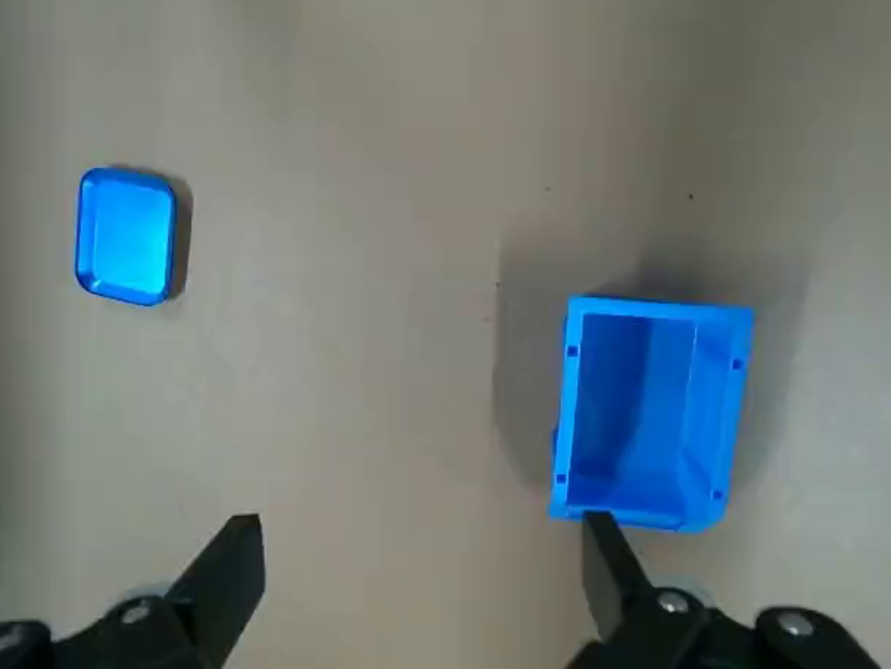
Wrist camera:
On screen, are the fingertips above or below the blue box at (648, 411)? below
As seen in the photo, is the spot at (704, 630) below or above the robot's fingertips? below
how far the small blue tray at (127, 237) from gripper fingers 44.2 centimeters
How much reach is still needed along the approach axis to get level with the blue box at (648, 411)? 28.4 centimeters
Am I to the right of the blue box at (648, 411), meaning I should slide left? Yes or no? no
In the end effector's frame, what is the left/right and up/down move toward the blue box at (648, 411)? right 15.6 centimeters, then down 5.2 centimeters
